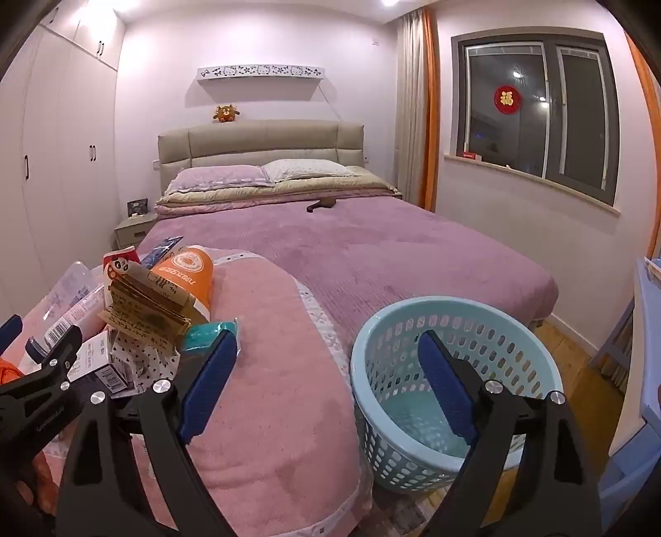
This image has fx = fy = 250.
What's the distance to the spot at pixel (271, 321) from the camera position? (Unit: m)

0.278 m

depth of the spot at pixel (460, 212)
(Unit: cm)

197.4 cm

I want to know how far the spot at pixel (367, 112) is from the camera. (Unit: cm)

225.8 cm

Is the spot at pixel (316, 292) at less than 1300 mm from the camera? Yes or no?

Yes

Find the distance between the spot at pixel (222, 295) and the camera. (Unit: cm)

31.0 cm

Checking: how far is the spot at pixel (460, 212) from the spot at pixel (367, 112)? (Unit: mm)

1375 mm

